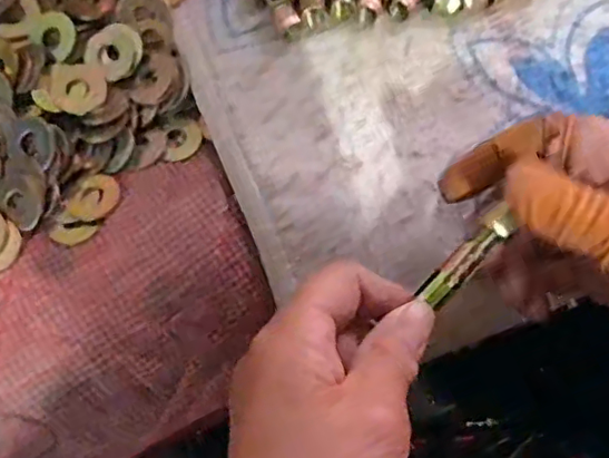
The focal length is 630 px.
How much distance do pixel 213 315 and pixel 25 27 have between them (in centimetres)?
16.1

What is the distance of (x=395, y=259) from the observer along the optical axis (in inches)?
10.93

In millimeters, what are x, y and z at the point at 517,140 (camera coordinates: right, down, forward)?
(81, -33, 245)

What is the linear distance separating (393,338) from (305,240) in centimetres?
7.0

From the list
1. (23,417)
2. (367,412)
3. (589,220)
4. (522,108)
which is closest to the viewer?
(367,412)

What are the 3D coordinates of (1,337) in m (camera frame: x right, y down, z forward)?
(-0.127, 0.046, 0.259)

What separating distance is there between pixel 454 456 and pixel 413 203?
487 millimetres

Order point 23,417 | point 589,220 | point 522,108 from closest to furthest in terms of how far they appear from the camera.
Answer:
point 589,220 < point 23,417 < point 522,108

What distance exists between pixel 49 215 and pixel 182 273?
0.065 m

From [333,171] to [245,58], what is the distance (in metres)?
0.070

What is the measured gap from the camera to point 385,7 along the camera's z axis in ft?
1.030

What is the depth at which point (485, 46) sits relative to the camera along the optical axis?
1.034ft

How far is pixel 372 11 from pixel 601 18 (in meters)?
0.113

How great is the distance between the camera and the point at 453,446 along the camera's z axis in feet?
2.224

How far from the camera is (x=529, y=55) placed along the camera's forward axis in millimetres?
312

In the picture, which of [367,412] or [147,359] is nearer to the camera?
[367,412]

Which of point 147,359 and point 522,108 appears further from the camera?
point 522,108

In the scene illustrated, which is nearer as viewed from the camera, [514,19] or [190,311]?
[190,311]

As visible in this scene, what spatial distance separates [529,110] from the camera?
30.1cm

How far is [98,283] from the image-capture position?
0.883 ft

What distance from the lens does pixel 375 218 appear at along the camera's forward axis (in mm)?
277

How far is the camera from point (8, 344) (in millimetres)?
258

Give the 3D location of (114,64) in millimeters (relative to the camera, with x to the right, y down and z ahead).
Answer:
(-88, -75, 301)
